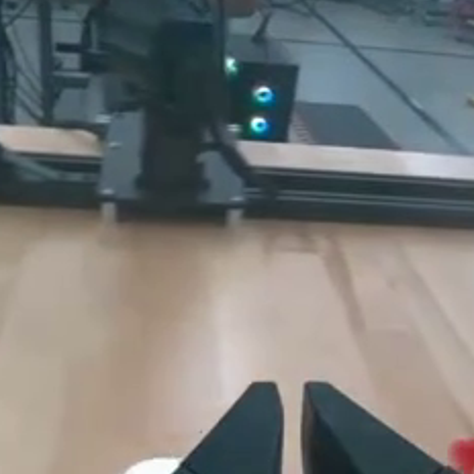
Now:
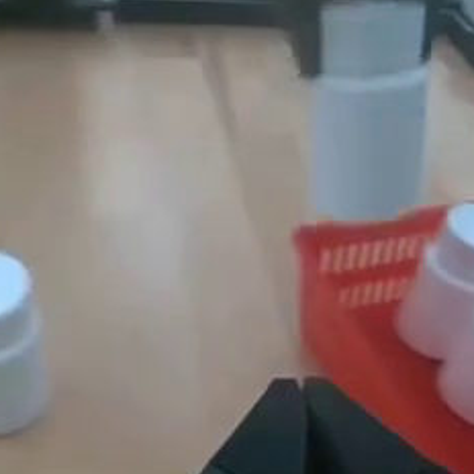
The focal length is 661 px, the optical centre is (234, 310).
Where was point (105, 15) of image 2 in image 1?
[235, 213]
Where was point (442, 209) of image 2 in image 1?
out of view
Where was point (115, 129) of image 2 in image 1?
[247, 320]
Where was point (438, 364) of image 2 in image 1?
out of view
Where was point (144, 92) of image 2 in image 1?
[271, 285]
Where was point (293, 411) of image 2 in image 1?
on the gripper
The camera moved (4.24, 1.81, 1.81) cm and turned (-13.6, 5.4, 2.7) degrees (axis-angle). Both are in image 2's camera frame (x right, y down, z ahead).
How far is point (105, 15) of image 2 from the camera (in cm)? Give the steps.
In image 1: (235, 213)
Lens distortion: small
Corrected for the turn = (235, 213) rotated by (13.6, -5.4, -2.7) degrees = (161, 44)
Disparity in x = 161 − 105 = 56 px
Pixels from centre = 161 − 234 = -73 px
Depth = (focal length × move right − pixels from centre × move ahead) ÷ disparity = (661 × 4.24 − (-73) × 1.81) ÷ 56 = (2802.64 − (-132.13)) ÷ 56 = 2934.77 ÷ 56 = 52.4 cm
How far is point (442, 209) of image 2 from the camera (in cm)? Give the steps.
In image 1: out of view, so can't triangulate
Estimated depth ≈ 32.5 cm
